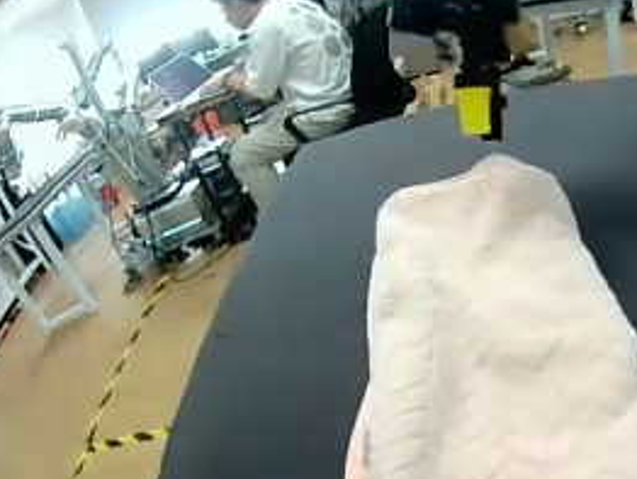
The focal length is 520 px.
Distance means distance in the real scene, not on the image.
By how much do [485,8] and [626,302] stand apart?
26.7 centimetres

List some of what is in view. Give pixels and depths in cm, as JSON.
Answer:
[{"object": "towel", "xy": [504, 385], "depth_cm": 26.4}]

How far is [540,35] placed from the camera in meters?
3.041

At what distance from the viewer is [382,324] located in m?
0.340

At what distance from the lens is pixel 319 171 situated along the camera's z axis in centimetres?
76.2

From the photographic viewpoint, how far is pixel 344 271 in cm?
50.6

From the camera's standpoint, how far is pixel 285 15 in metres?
1.822

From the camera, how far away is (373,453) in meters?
0.262

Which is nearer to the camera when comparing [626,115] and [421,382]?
[421,382]

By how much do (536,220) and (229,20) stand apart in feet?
6.423

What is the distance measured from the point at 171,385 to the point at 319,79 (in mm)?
1232

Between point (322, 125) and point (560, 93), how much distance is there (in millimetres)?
1332

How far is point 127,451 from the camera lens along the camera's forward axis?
1687 mm

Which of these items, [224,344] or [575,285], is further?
[224,344]

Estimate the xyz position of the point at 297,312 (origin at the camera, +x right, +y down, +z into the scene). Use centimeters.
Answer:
(-2.0, 6.7, 48.2)

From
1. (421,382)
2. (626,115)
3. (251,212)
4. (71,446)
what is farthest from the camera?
(251,212)

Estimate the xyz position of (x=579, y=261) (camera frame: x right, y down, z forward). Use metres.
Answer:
(0.175, 0.011, 0.318)

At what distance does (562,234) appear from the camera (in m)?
0.346
